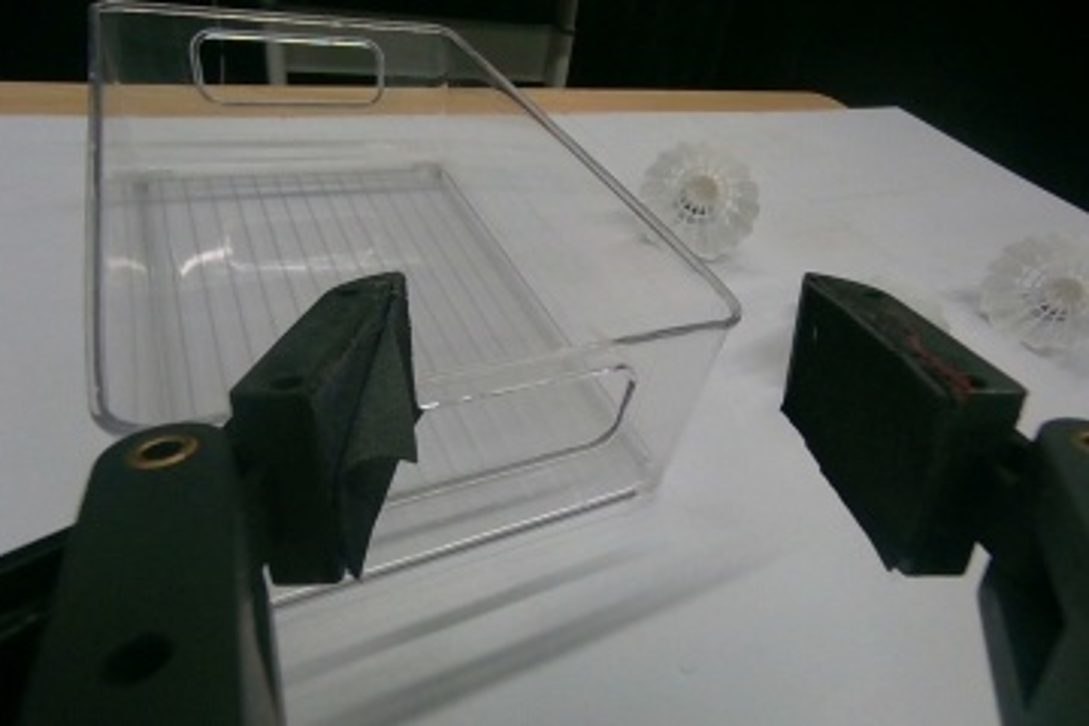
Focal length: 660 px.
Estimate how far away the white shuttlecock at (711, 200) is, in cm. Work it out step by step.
True size ~ 6.2 cm
Edge pixels: (663, 152), (745, 234)
Size in the image = sqrt((745 - 663)**2 + (234 - 152)**2) = 116 px
Distance from the camera = focal length * true size / size in the image = 660 * 6.2 / 116 = 35.3 cm
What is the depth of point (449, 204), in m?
0.357
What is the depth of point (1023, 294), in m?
0.373
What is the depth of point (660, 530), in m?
0.220
